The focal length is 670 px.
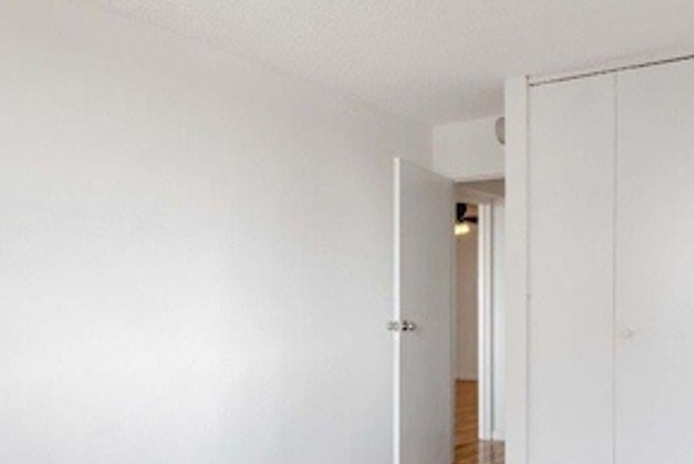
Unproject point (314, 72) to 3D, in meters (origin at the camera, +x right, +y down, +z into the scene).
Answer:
(-0.13, -0.83, 3.81)

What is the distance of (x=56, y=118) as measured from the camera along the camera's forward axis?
9.74 feet

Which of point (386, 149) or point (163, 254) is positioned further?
point (386, 149)

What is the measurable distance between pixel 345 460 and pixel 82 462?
152cm

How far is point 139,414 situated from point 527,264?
2.01 meters

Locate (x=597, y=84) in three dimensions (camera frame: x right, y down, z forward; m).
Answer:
(1.29, -0.75, 3.35)

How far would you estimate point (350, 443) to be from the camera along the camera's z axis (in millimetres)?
3949

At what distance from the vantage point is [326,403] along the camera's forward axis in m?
3.85

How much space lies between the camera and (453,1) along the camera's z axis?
275 centimetres

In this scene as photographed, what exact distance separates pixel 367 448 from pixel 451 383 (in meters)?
0.77

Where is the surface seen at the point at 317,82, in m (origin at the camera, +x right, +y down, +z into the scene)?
(-0.12, -0.81, 3.98)

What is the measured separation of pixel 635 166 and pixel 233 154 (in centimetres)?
200

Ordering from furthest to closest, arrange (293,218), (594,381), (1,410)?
1. (293,218)
2. (594,381)
3. (1,410)

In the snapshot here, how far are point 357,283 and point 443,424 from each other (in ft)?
3.74

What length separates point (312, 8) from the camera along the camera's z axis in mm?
2946

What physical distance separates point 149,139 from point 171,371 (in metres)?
1.03

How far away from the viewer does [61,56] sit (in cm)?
301

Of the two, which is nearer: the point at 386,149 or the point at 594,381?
the point at 594,381

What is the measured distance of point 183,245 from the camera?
10.9ft

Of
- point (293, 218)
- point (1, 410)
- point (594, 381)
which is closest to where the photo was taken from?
point (1, 410)

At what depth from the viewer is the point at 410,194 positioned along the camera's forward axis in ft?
13.4

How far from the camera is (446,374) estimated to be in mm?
4392
